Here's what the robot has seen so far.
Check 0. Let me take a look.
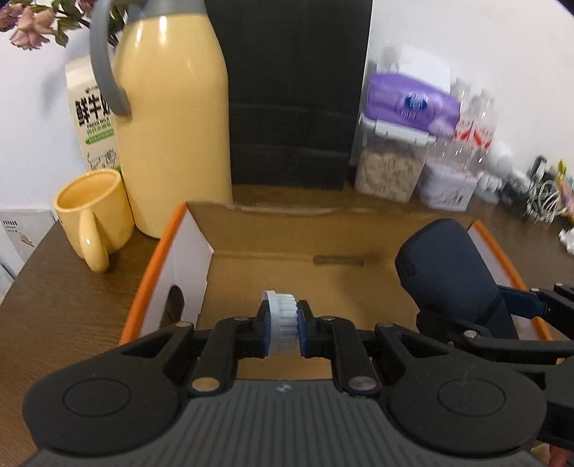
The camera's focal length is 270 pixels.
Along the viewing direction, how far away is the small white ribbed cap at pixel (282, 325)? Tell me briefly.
Close to 4.9 inches.

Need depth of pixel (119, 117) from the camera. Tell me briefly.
8.0 inches or so.

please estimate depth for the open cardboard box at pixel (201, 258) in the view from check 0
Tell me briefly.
10.0 inches, roughly.

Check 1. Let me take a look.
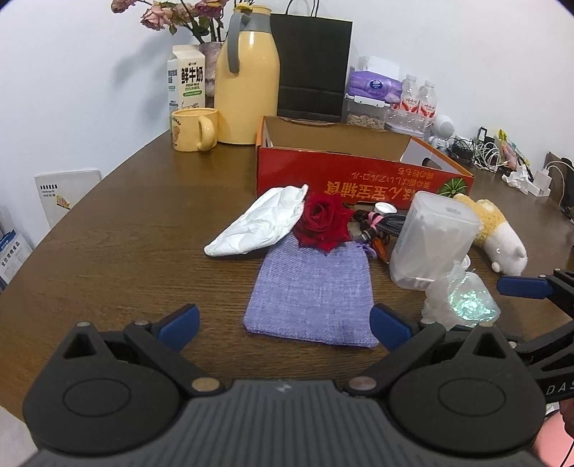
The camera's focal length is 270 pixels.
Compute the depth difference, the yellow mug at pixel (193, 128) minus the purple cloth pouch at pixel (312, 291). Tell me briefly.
Roughly 9.4 inches.

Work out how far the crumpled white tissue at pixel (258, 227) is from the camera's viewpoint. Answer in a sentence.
Its depth is about 8.9 inches.

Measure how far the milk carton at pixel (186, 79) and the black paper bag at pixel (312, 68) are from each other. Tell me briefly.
Best guess: 11.9 inches.

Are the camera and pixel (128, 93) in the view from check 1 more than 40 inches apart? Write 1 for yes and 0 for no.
0

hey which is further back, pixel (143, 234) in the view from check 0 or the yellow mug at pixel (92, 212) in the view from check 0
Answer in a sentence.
I think pixel (143, 234) in the view from check 0.

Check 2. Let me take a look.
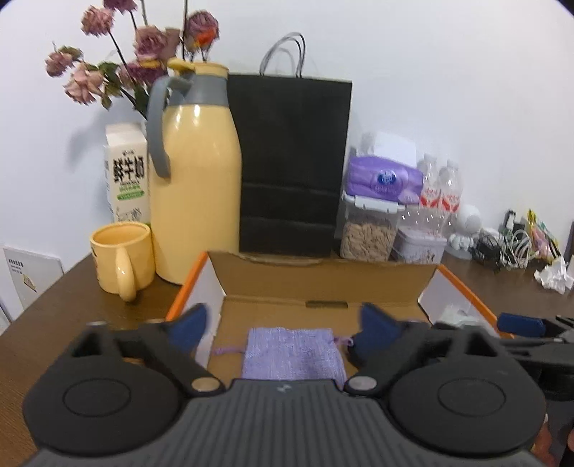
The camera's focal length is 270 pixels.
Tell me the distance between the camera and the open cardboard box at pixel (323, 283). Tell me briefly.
About 13.5 inches from the camera.

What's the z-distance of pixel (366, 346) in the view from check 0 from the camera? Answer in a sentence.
The camera is 3.6 inches from pixel (366, 346) in the view from check 0.

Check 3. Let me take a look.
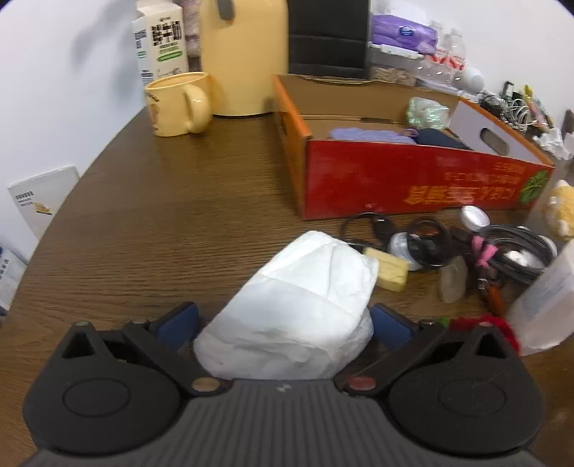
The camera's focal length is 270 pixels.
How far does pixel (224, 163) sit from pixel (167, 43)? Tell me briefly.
Just about 11.5 inches.

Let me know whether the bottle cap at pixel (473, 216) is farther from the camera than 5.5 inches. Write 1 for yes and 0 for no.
1

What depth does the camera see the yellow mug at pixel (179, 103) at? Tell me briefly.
Maybe 11.7 inches.

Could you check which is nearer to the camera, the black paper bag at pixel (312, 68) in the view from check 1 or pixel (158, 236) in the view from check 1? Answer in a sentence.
Pixel (158, 236) in the view from check 1 is closest.

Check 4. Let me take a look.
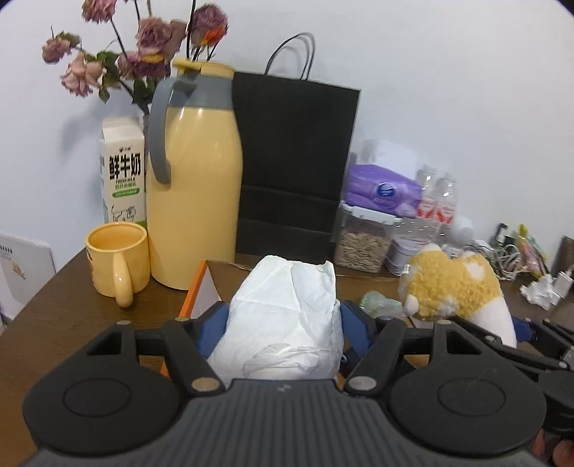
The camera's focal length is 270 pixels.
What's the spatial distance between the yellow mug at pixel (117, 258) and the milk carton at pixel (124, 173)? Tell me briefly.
Around 6.8 inches.

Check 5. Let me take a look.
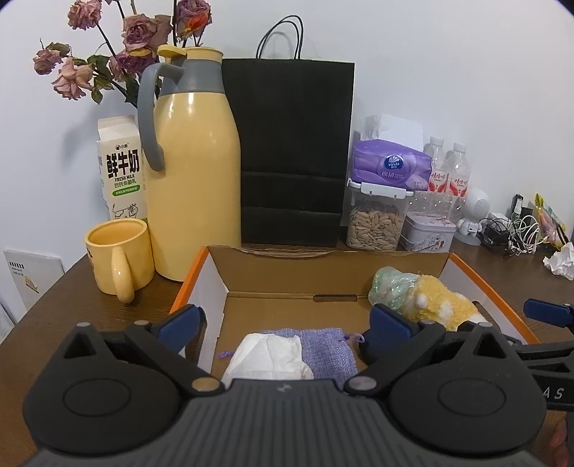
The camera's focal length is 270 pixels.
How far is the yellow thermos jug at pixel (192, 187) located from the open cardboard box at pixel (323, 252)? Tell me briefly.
Roughly 6.8 inches.

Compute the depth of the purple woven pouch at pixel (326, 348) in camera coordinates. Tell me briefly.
Roughly 9.0 inches from the viewpoint.

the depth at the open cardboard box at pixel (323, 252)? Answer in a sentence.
The camera is 12.2 inches from the open cardboard box at pixel (323, 252).

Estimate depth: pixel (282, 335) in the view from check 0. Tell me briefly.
Maybe 4.8 inches.

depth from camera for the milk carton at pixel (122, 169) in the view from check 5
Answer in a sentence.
The milk carton at pixel (122, 169) in the view from check 5 sits about 14.5 inches away.

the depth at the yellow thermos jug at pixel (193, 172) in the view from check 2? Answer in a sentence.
That's 12.3 inches.

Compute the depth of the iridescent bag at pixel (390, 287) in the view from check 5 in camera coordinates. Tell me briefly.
11.1 inches.

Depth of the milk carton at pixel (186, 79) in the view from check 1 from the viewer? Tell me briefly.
Maybe 19.9 inches.

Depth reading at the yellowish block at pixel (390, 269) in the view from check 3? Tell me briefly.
Approximately 6.4 inches.

